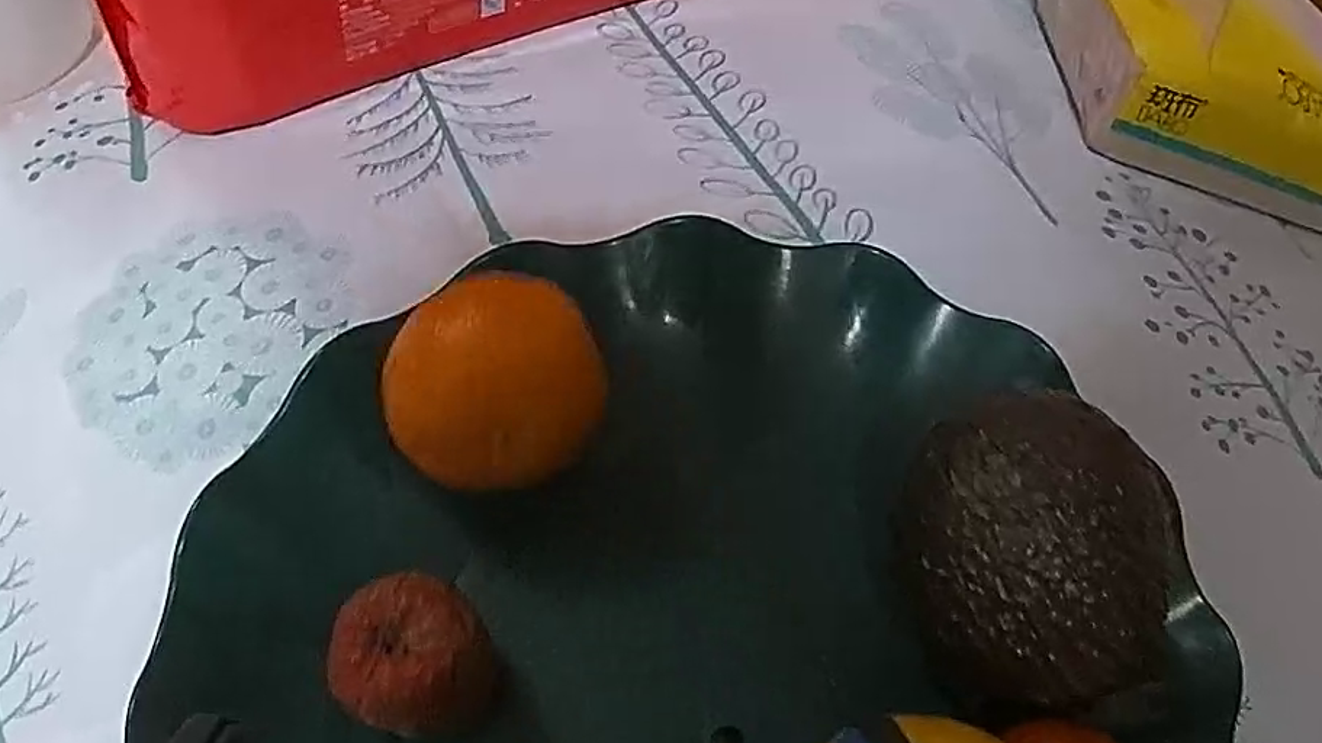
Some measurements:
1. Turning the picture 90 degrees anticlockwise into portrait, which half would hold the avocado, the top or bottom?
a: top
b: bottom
a
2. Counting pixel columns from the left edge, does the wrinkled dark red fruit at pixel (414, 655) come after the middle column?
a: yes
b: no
b
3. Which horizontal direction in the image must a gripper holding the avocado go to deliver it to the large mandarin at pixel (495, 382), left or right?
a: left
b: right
a
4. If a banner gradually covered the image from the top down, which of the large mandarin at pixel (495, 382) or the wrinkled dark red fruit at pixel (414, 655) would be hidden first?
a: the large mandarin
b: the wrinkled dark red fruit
a
